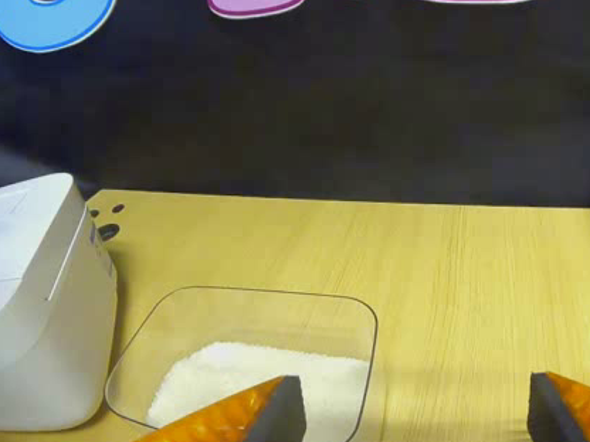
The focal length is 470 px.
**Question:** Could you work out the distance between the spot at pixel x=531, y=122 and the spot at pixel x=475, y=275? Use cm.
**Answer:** 22.7 cm

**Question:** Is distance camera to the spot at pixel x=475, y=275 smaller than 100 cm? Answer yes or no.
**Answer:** Yes

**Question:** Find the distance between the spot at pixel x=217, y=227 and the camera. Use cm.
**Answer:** 70.2 cm

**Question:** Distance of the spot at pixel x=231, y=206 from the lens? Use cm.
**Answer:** 75.3 cm

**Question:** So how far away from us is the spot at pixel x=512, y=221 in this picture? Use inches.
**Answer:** 22.9 in

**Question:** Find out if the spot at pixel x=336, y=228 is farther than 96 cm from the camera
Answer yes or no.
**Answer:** No

